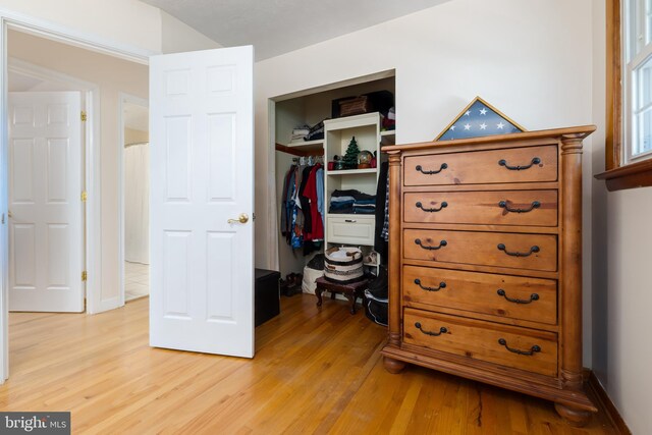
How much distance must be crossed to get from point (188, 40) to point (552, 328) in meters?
3.17

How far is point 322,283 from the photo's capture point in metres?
2.85

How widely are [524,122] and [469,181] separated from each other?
29.9 inches

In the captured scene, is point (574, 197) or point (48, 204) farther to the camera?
point (48, 204)

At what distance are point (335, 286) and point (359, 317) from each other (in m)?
0.35

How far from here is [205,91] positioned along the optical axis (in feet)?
6.31

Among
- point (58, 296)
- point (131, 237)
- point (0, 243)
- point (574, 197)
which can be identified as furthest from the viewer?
point (131, 237)

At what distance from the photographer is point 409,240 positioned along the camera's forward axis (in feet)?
5.44

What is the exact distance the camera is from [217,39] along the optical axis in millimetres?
2641

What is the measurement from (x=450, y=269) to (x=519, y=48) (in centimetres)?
151

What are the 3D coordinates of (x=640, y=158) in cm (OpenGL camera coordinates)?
(132, 25, -121)

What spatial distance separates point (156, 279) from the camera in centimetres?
202

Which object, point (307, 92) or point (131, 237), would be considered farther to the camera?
point (131, 237)

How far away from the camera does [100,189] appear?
274 centimetres

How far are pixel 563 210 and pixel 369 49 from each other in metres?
1.89

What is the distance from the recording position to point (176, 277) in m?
1.99

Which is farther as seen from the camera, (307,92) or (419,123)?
(307,92)

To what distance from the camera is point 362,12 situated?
2.20 m

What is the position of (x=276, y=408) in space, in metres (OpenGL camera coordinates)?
(-0.24, -0.93, -1.41)

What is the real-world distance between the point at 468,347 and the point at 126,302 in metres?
3.20

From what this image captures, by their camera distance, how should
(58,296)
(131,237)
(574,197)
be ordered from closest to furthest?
(574,197) < (58,296) < (131,237)

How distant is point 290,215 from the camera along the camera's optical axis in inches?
128

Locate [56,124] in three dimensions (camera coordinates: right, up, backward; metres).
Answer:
(-2.48, 0.85, -2.67)
